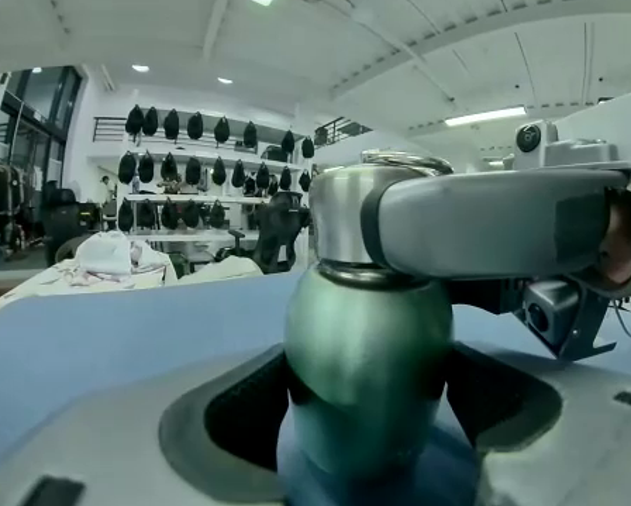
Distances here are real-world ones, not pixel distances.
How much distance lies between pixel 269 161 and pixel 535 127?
2.406 meters

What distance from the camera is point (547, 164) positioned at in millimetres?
66

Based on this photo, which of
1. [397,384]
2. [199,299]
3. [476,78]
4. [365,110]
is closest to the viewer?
[397,384]

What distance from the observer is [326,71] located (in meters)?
2.356

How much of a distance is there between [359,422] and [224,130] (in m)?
2.388

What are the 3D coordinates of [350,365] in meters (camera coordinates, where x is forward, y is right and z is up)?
(0.083, 0.013, -0.047)

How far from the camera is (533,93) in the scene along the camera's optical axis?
1463mm

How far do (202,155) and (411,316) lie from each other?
232.8cm

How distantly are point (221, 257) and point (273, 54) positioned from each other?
253.2cm

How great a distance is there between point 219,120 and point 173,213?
3.273 ft

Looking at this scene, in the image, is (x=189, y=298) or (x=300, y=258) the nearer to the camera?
(x=189, y=298)

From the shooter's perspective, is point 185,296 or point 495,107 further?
point 495,107

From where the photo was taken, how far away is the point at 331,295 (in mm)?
90

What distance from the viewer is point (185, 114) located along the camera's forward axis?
172.6 centimetres

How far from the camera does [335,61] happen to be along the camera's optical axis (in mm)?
2116

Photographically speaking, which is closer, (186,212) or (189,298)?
(189,298)

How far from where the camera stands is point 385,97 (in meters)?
2.790

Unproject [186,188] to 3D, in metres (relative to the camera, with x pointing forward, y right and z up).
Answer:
(1.927, -1.254, 0.596)

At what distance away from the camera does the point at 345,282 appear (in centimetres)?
8.8

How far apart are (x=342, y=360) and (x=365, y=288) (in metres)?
0.032

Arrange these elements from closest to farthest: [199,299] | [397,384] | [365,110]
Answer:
1. [397,384]
2. [199,299]
3. [365,110]

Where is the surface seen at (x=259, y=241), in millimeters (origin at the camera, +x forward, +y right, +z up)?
(1821, -471, 93)

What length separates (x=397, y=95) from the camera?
2632 mm
